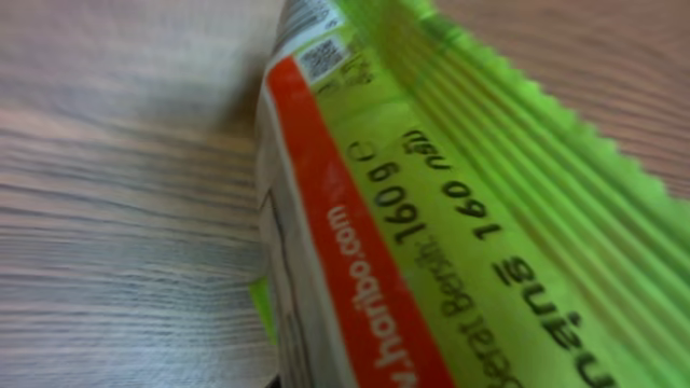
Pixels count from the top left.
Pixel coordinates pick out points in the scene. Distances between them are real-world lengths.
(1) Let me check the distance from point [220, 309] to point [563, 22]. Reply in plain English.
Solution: The 3D distance between point [220, 309] and point [563, 22] comes to 287 mm.
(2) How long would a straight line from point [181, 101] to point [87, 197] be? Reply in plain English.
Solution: The distance from point [181, 101] to point [87, 197] is 60 mm.
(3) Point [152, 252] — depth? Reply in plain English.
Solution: The depth of point [152, 252] is 170 mm.
